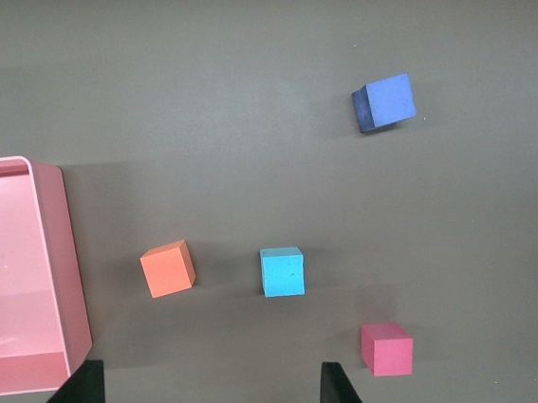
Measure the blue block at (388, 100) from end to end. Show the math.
True size ≈ 7.5 cm
Opposite edges: (356, 111), (411, 94)
Apparent size = √((411 - 356)² + (111 - 94)²) = 58 px
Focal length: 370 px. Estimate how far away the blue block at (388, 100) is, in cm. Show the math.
Distance from the camera = focal length × true size / apparent size = 370 × 7.5 / 58 = 47.8 cm
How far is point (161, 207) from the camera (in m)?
0.572
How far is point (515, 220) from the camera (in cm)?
57.7
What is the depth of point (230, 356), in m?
0.613
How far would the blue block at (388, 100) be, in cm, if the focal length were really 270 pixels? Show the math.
Distance from the camera = focal length × true size / apparent size = 270 × 7.5 / 58 = 34.9 cm
